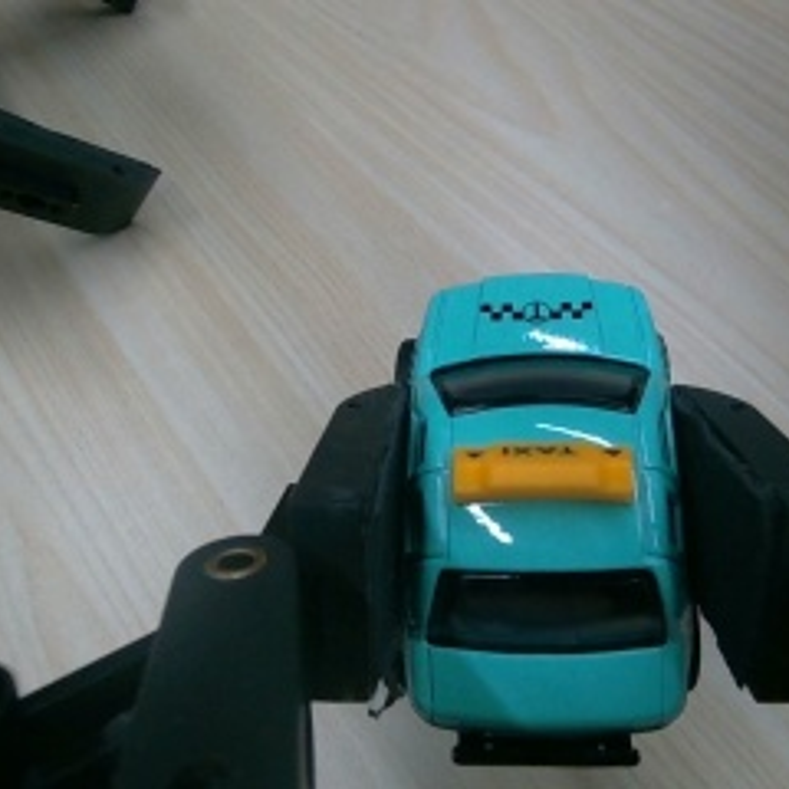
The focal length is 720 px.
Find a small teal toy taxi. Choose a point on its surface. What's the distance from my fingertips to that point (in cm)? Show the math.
Where the fingertips would meet: at (535, 435), depth ≈ 11.2 cm
Small teal toy taxi: at (550, 652), depth ≈ 7.7 cm
Ahead = object depth - fingertip depth = 7.7 - 11.2 = -3.5 cm
Right of the fingertips ≈ -0.1 cm
Down from the fingertips ≈ 2.1 cm
Distance = sqrt(ahead^2 + right^2 + down^2) = sqrt((-3.5)^2 + (-0.1)^2 + 2.1^2) = 4.1 cm
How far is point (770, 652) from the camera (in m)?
0.073
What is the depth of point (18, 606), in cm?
15.4
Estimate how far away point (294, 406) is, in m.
0.173
